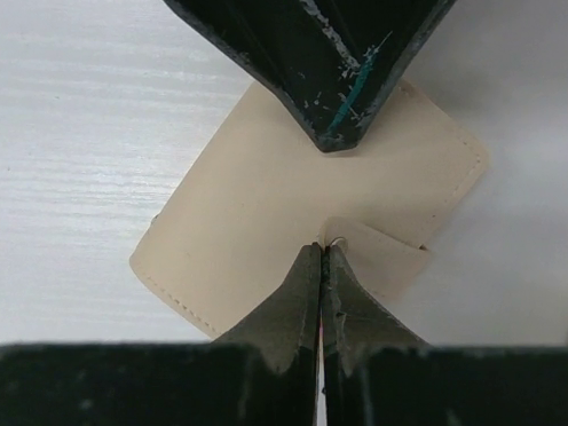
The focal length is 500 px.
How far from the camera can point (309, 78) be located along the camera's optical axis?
0.123 meters

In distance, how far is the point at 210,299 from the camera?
0.164m

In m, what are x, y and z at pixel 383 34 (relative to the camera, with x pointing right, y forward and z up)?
(0.022, 0.107, 0.040)

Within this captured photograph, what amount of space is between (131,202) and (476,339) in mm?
138

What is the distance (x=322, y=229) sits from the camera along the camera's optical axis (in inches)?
6.25

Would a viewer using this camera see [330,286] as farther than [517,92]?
No

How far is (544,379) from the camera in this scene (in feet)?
0.103

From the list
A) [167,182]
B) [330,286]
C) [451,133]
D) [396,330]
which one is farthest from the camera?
[167,182]

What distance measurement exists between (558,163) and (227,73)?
0.121 metres

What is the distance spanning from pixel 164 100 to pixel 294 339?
0.380ft

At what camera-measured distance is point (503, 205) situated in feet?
0.568

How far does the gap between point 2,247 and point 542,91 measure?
0.198 m

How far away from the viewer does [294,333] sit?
83mm

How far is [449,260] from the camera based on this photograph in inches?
7.03

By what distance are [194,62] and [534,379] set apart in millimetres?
156

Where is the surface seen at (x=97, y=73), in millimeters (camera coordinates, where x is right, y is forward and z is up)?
(-62, 170, 47)

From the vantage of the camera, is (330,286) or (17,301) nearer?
(330,286)

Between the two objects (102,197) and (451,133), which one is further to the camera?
(102,197)

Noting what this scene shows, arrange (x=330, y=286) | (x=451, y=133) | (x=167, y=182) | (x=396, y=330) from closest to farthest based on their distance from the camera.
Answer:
(x=396, y=330)
(x=330, y=286)
(x=451, y=133)
(x=167, y=182)

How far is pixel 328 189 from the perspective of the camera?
0.517 ft

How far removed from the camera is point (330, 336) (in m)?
0.081

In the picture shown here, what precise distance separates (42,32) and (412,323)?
0.537 feet

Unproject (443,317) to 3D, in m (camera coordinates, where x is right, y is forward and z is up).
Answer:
(0.060, 0.183, -0.040)
